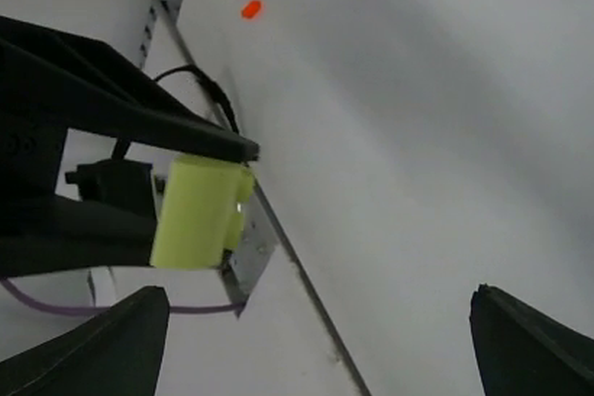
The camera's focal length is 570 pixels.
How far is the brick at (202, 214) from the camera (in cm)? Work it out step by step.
True size: about 3.3 cm
Endpoints: (189, 269), (215, 160)
Size in the image = sqrt((215 - 189)^2 + (269 - 160)^2) = 112 px
Depth = focal length * true size / size in the image = 570 * 3.3 / 112 = 16.8 cm
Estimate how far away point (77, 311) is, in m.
1.27
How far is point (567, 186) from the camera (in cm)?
30.7
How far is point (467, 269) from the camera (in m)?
0.37
